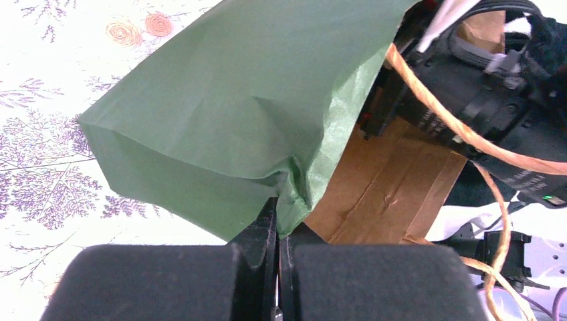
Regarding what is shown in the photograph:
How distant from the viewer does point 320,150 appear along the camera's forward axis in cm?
10.5

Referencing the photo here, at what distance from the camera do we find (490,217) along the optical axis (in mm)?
491

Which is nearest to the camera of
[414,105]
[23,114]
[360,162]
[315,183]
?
[315,183]

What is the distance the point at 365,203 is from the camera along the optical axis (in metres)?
0.206

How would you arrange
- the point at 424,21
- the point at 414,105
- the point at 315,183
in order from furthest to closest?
1. the point at 414,105
2. the point at 424,21
3. the point at 315,183

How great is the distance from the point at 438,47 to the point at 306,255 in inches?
6.09

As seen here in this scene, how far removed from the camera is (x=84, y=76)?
276 mm

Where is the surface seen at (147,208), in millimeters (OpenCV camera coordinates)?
(-140, 45, 290)

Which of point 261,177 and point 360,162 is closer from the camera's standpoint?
point 261,177

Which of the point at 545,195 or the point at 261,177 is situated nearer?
the point at 261,177

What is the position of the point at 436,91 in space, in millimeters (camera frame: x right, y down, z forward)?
(83, -39, 155)

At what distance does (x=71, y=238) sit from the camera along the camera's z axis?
25.4 cm

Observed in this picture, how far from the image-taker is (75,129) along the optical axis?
267 mm

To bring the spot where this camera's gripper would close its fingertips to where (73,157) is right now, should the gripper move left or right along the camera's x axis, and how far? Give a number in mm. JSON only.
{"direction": "left", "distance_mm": 193}

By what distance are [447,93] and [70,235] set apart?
314 mm

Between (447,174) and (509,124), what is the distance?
2.09 inches

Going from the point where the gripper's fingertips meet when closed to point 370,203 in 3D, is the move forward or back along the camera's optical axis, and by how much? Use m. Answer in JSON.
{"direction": "forward", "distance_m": 0.055}

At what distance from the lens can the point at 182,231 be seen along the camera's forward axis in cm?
30.5

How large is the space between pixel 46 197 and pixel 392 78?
0.963ft

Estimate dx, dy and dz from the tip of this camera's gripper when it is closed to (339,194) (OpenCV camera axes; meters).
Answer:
(0.042, 0.004, 0.059)

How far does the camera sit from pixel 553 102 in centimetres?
13.5

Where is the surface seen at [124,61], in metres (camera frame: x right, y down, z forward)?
(-0.167, -0.106, 0.296)

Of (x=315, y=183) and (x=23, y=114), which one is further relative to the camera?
(x=23, y=114)

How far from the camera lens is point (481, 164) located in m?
0.169

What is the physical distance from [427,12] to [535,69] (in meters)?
0.059

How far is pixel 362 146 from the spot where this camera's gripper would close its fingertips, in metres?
0.090

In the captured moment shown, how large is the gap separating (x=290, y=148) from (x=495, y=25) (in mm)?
140
